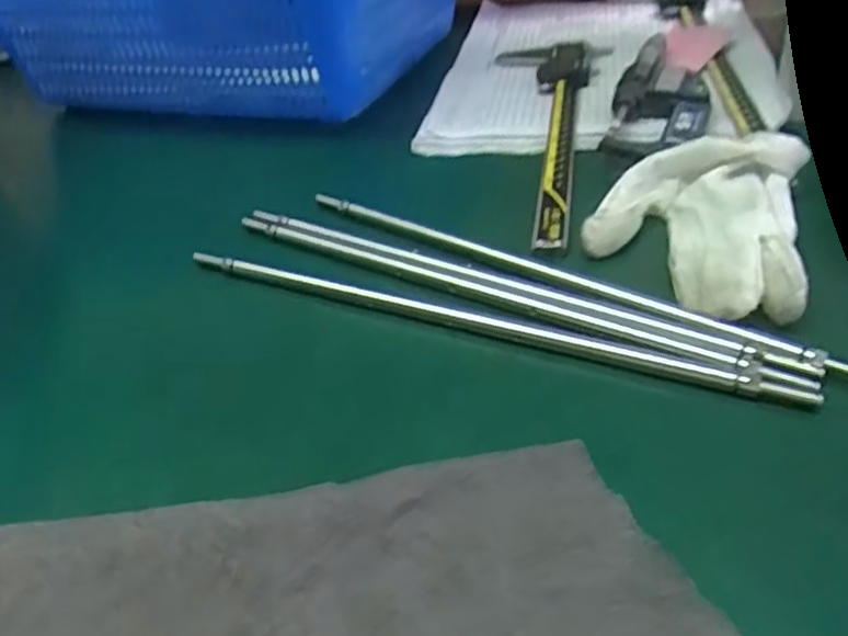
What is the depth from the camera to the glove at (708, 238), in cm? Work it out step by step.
Edges: (580, 229), (797, 228)
True size parallel to the image plane ≈ 9.6 cm
Size in the image = √((797 − 580)² + (229 − 228)²) = 217 px
Focal length ≈ 740 px
Distance from the camera = focal length × true size / size in the image = 740 × 9.6 / 217 = 32.7 cm
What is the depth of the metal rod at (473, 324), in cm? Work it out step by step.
Edges: (194, 257), (824, 403)
True size parallel to the image plane ≈ 26.8 cm
Size in the image = √((824 − 194)² + (403 − 257)²) = 647 px
Distance from the camera = focal length × true size / size in the image = 740 × 26.8 / 647 = 30.7 cm
